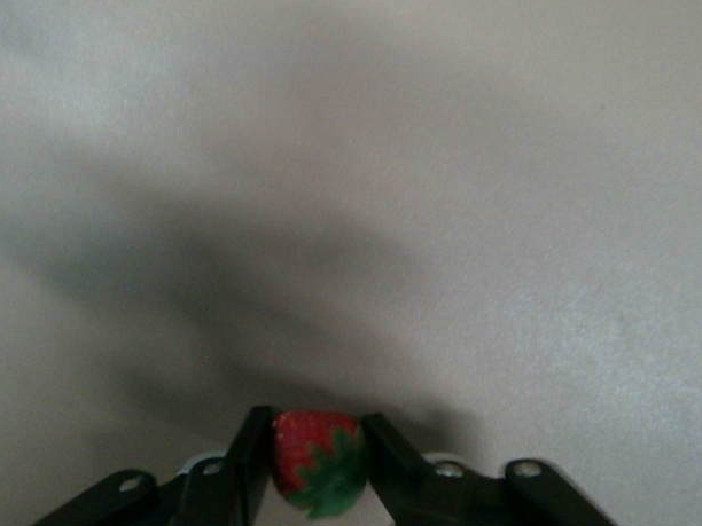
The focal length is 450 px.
**Work out how far the strawberry located at (316, 462) is from the surface at (469, 521). Give it in millimeters.**
Around 45 millimeters.

**Camera-to-surface at (336, 50) range, in millimeters?**
Around 159 millimeters.

**Estimate depth: the surface at (469, 521). Give it in millimeters.**
Around 101 millimeters.

**Is the strawberry located at (316, 462) located more distant from the camera compared to the surface at (505, 484)? Answer yes or no.**
Yes.

